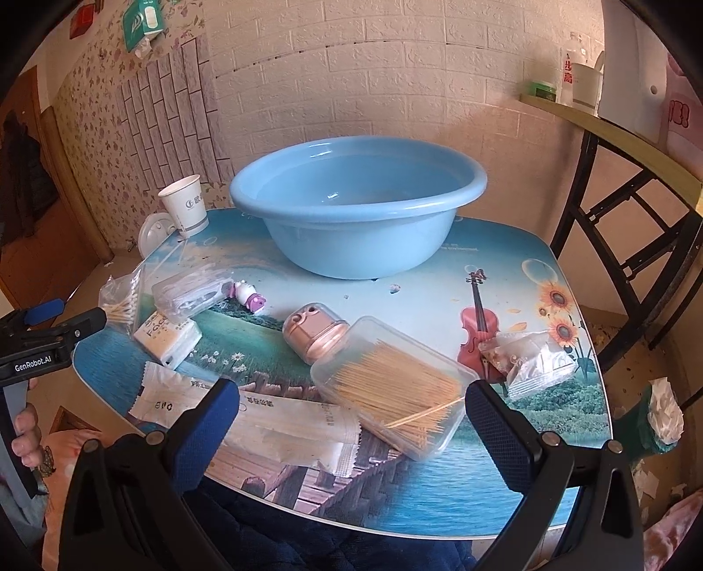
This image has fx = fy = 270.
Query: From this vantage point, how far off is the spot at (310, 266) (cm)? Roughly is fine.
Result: ~25 cm.
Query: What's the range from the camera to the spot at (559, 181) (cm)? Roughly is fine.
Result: ~53 cm.
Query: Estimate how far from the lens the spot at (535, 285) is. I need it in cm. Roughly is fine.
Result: ~24 cm.
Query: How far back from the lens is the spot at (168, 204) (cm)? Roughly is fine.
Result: ~32 cm.
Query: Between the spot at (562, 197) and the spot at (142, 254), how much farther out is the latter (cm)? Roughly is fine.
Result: ~26 cm.
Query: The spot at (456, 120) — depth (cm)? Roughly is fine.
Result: ~53 cm.
